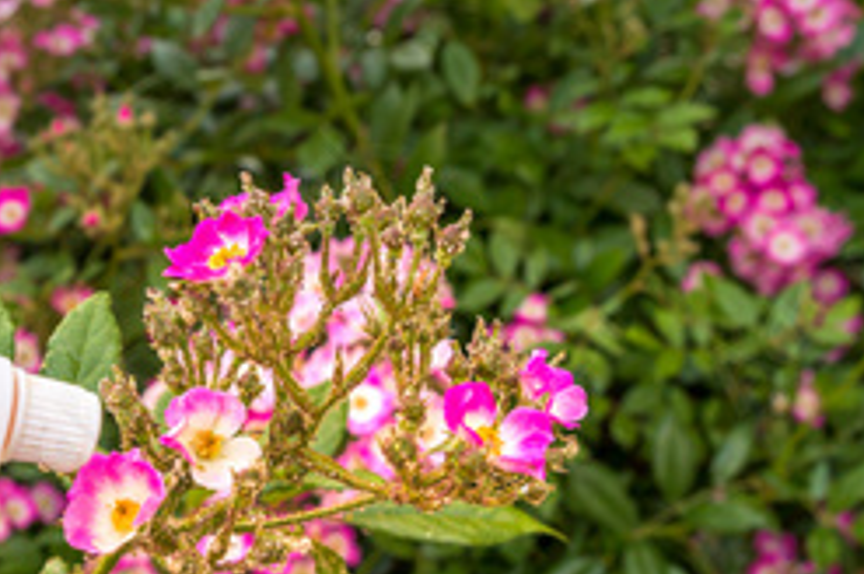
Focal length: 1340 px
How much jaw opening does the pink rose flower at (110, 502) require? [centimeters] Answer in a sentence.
The span of the pink rose flower at (110, 502) from edge to edge is 2.1 cm.
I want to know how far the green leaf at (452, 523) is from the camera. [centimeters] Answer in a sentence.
From the lens, the green leaf at (452, 523) is about 28.0 cm away.
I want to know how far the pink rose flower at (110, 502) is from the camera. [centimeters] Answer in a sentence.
In this image, the depth of the pink rose flower at (110, 502) is roughly 25.1 cm.
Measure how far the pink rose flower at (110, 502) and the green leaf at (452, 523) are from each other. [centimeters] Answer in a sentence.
Going straight from the pink rose flower at (110, 502) to the green leaf at (452, 523) covers 7.5 cm.
